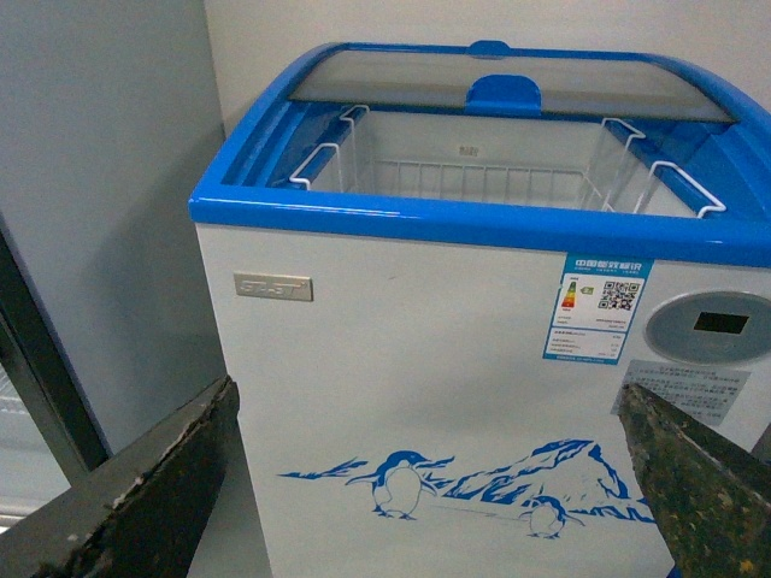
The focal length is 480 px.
- the fridge at (482, 223) L/R of the jaws: right
- TCP approach distance the fridge at (482, 223) (cm): 26.4
